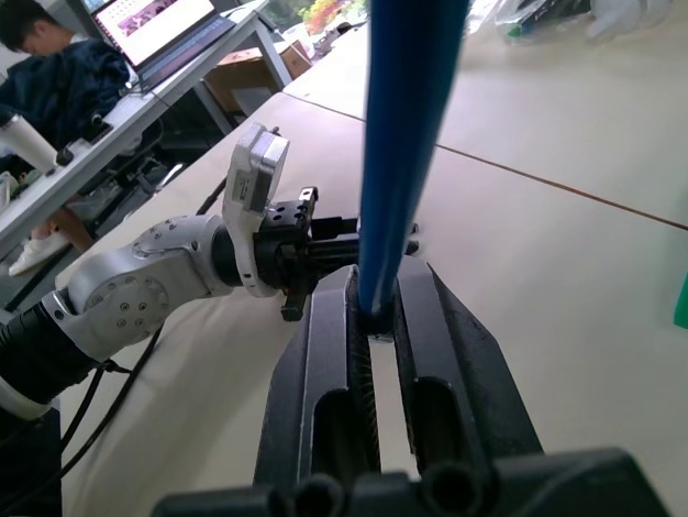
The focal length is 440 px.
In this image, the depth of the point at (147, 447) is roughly 29.0 cm.
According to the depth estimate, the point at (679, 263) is 22.8 cm from the camera.
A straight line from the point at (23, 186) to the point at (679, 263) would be 135.4 cm long.
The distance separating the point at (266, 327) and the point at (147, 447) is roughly 11.2 cm.
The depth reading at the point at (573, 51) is 40.7 cm.
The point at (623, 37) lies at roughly 38.7 cm from the camera.
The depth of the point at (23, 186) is 110.8 cm.
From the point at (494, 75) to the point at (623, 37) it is 11.2 cm.
